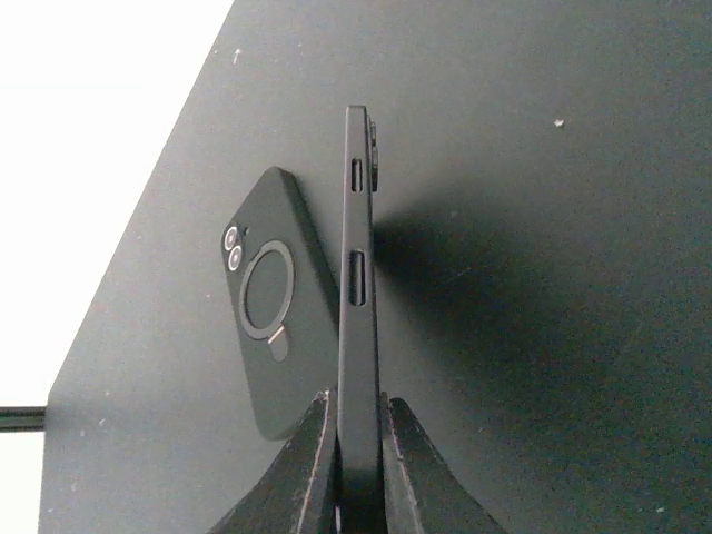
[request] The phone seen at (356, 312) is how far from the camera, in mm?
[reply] 93 millimetres
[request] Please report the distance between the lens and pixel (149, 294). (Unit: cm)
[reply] 41.9 centimetres
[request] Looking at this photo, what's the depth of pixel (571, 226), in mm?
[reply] 138 millimetres
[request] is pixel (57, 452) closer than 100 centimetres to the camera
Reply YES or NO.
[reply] YES
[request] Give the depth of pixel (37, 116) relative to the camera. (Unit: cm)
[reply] 42.2 centimetres
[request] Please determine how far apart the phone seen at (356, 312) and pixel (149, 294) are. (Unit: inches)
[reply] 15.1 inches
